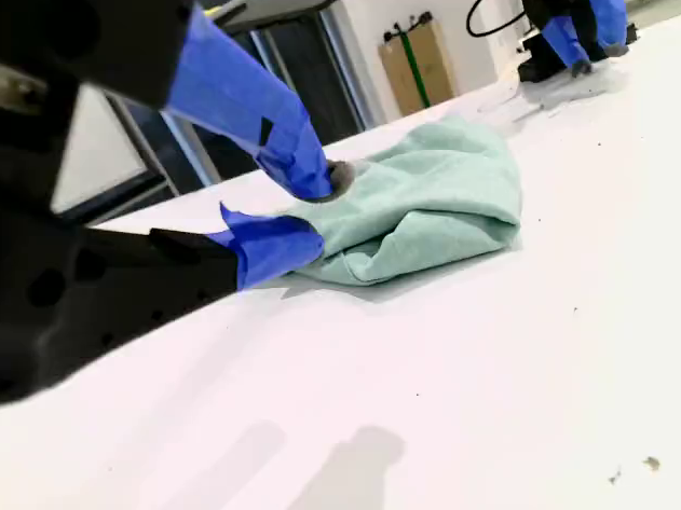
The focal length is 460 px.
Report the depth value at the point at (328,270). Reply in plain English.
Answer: Depth: 25.5 cm.
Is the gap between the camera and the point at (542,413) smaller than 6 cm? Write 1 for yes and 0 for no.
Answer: 0
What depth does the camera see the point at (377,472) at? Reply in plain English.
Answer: About 14.0 cm.
